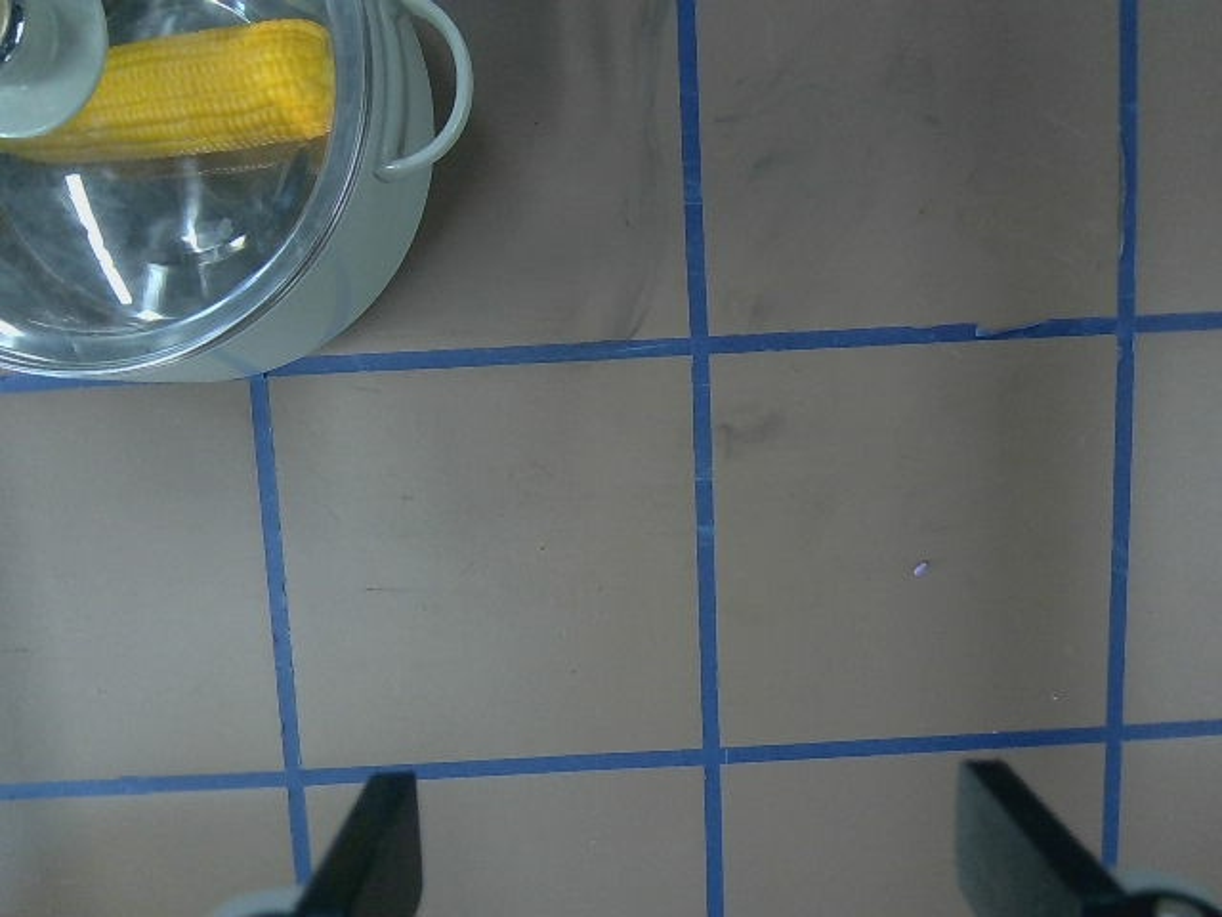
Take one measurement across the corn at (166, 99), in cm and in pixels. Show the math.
Actual span ≈ 5.0 cm
Opposite edges: (159, 39), (173, 156)
Span in the image = √((173 - 159)² + (156 - 39)²) = 118 px
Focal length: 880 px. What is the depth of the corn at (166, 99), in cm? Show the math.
Depth = focal length × actual span / span in the image = 880 × 5.0 / 118 = 37.3 cm
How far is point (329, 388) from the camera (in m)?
0.485
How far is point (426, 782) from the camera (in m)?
0.515
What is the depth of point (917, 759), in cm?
51.7
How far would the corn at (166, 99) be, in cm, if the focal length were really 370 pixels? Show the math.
Depth = focal length × actual span / span in the image = 370 × 5.0 / 118 = 15.7 cm
